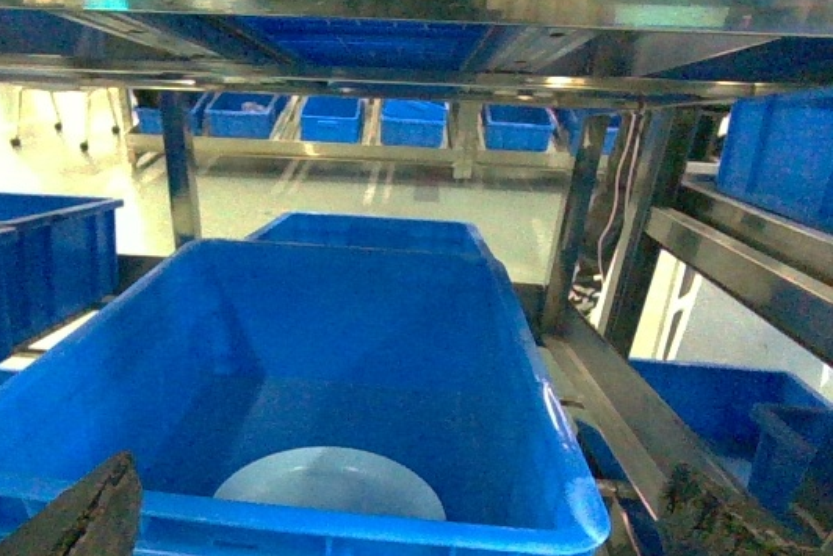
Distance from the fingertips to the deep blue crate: 16.8 cm.
